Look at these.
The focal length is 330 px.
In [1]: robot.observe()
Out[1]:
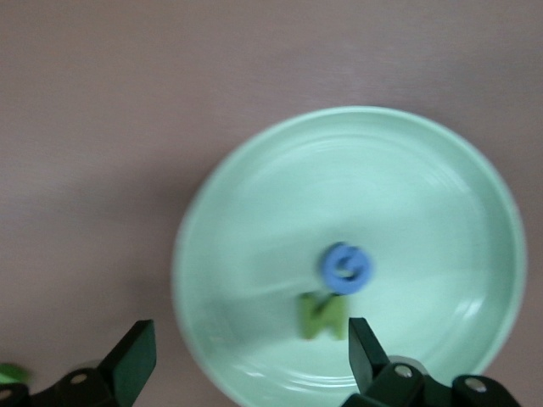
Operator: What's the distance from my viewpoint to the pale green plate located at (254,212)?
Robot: 19.9 centimetres
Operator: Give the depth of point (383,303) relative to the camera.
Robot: 21.1 centimetres
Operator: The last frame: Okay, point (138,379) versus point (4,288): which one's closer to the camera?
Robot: point (138,379)
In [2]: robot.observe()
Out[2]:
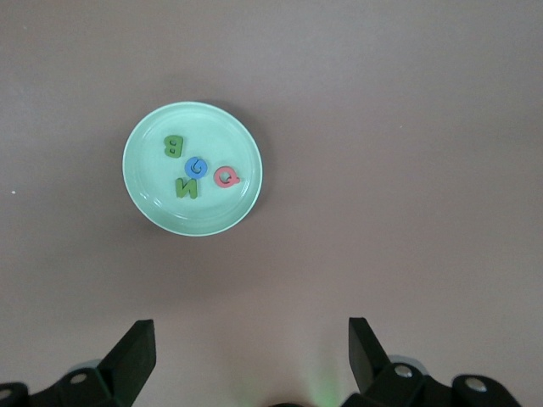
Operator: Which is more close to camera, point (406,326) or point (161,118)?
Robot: point (161,118)
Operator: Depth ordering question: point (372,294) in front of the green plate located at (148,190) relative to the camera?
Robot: no
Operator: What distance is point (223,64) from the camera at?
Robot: 44.9 centimetres
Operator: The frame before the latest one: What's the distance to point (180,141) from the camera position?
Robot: 19.7 centimetres
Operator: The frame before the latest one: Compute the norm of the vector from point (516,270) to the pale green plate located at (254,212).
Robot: 15.7 centimetres
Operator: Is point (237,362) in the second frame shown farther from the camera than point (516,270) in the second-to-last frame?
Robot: yes
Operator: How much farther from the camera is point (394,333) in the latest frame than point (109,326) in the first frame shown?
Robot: 40.3 centimetres
